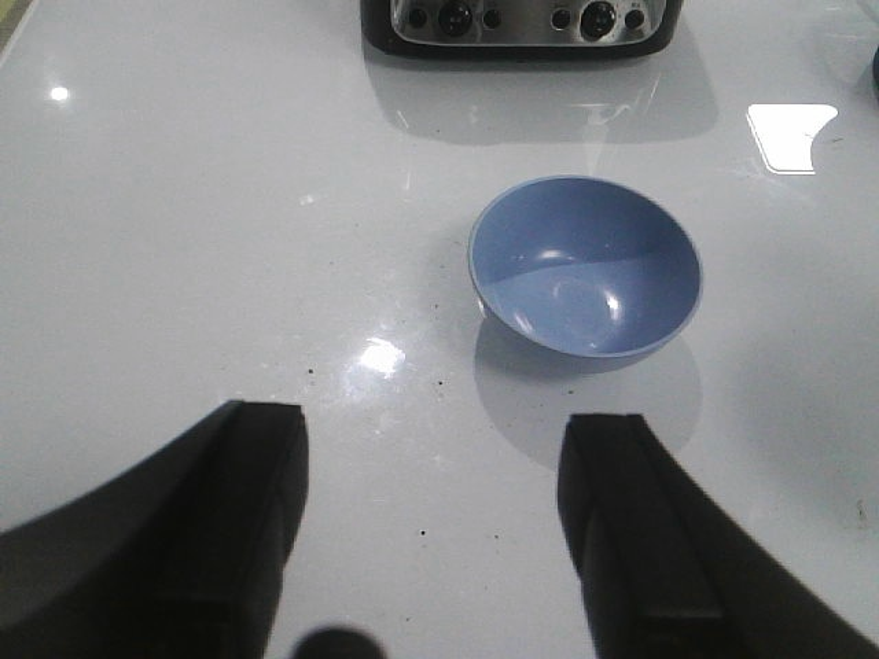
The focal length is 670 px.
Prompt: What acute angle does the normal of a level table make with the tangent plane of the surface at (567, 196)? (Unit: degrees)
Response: about 22°

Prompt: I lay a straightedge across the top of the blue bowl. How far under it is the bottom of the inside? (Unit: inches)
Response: about 2.1 inches

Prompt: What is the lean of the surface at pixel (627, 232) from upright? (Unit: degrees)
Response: about 24°

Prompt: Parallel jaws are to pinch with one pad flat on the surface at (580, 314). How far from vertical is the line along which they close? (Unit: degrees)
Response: about 2°

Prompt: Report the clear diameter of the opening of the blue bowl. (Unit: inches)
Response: about 4.9 inches

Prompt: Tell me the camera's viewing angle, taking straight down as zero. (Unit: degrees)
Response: about 33°

